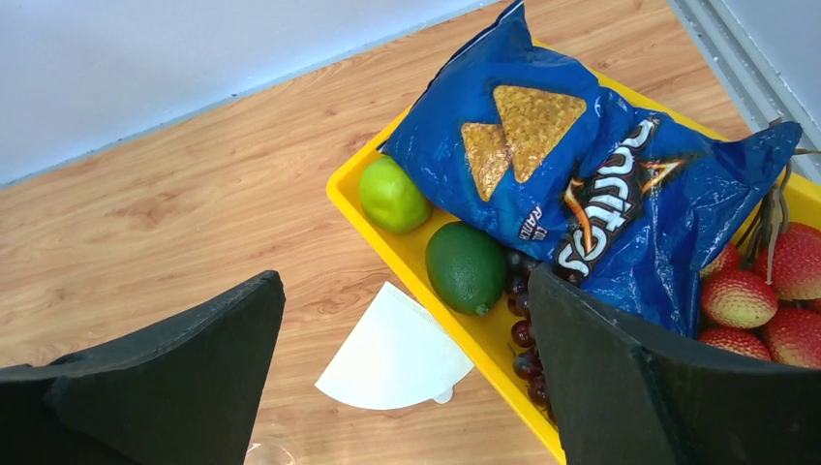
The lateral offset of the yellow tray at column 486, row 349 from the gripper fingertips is 65 millimetres right.
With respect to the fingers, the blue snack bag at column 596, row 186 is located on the right.
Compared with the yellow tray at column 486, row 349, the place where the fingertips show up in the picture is higher.
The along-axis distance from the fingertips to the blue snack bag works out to 116 millimetres.
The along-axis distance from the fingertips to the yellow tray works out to 48 millimetres.
